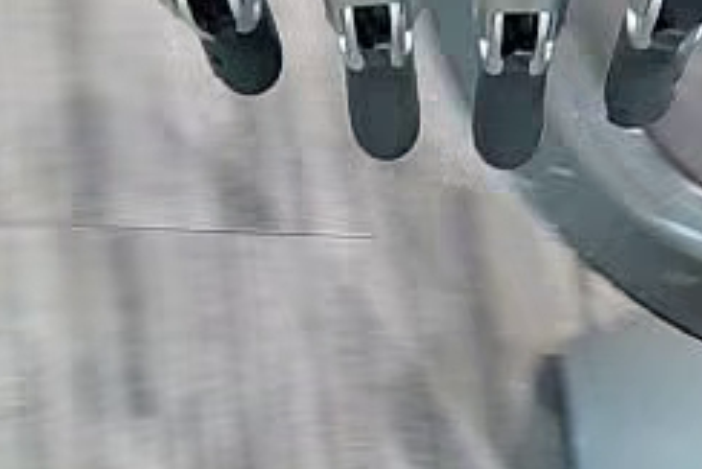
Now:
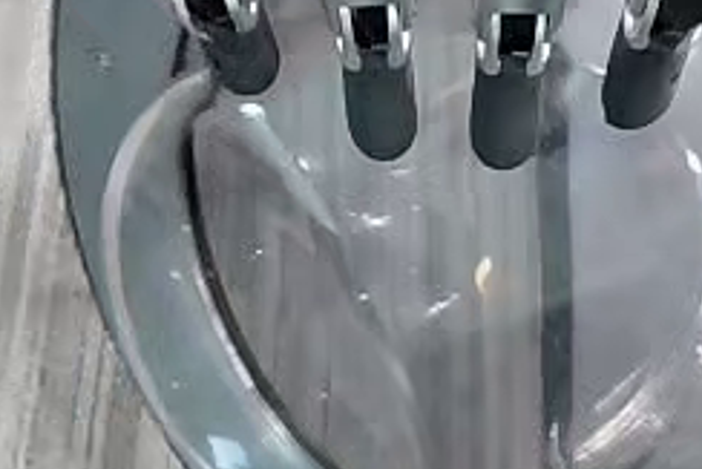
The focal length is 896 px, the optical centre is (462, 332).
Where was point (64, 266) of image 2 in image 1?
hidden
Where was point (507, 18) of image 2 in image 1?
on the gripper
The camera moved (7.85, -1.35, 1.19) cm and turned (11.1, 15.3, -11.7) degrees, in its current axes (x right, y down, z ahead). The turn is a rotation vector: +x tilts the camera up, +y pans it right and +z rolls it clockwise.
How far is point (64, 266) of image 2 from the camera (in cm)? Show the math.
In image 1: hidden, so can't triangulate
Depth by eye ~ 67.9 cm
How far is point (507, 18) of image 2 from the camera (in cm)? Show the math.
In image 1: it moves with the camera, so can't triangulate
Depth by eye ~ 14.2 cm
